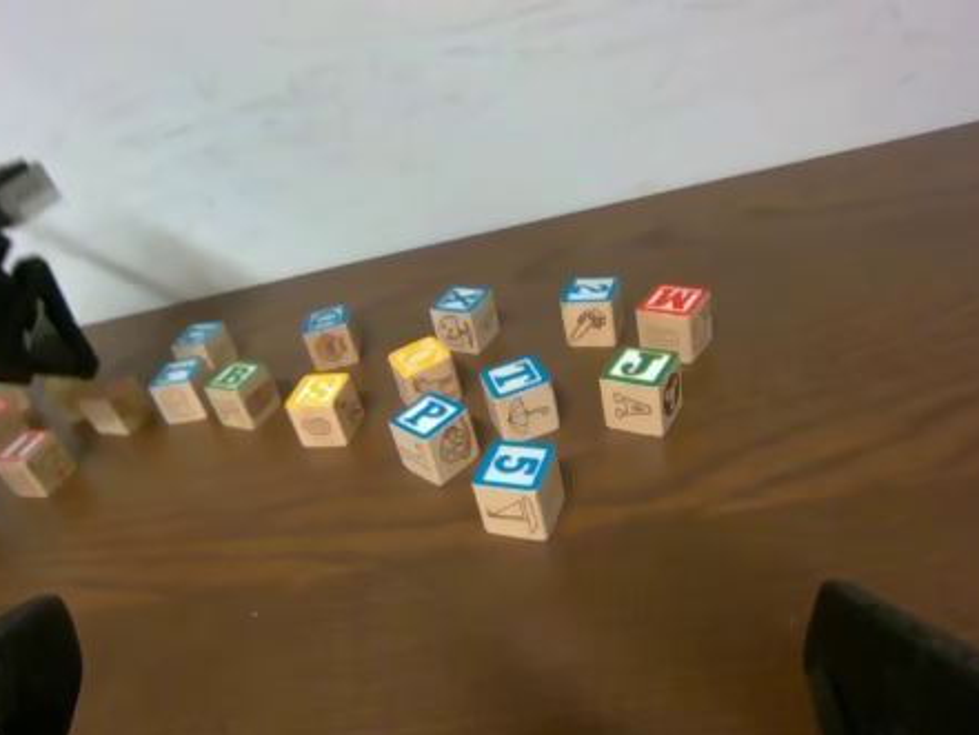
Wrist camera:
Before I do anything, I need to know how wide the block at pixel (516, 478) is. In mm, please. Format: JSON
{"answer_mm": 39}

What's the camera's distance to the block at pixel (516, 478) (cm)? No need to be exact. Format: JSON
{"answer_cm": 30}

